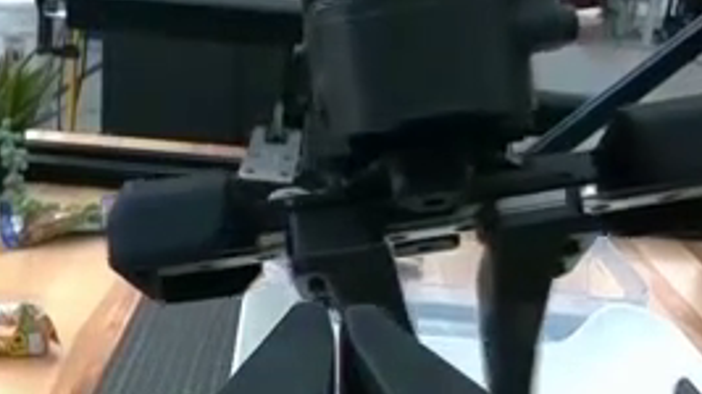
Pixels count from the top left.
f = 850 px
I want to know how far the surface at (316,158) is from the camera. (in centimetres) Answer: 24.1
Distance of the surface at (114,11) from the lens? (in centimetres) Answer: 105.6
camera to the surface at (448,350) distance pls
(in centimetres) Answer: 42.6
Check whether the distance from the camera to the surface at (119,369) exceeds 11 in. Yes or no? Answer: Yes.
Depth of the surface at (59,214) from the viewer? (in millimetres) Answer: 637
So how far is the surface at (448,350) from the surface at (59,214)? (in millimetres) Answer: 350
